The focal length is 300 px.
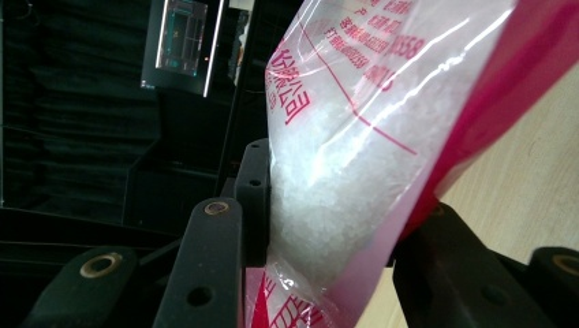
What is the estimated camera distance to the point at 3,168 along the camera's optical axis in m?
2.060

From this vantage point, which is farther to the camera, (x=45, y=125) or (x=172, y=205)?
(x=45, y=125)

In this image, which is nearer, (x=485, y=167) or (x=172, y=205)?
(x=485, y=167)

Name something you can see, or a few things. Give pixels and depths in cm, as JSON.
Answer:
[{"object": "granule-filled bag", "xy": [342, 137], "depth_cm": 6.7}]

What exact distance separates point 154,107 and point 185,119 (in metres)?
0.370

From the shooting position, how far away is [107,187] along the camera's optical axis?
219.7cm

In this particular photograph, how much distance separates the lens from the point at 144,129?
210.4 cm

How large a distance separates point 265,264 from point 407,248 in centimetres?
4.0

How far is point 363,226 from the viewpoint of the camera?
0.063m

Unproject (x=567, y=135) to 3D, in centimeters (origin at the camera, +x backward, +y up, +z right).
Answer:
(-16.1, 1.5, 15.2)

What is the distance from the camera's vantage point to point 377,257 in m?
0.063

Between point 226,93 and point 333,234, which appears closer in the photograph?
point 333,234

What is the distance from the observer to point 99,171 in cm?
215.5

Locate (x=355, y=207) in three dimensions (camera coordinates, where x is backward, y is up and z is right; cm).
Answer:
(-6.3, -0.9, 1.4)

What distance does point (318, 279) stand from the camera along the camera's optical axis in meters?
0.074

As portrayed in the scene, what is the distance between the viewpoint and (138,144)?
212.6 centimetres

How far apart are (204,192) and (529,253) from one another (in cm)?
168.3

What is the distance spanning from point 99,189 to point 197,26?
1.441 m
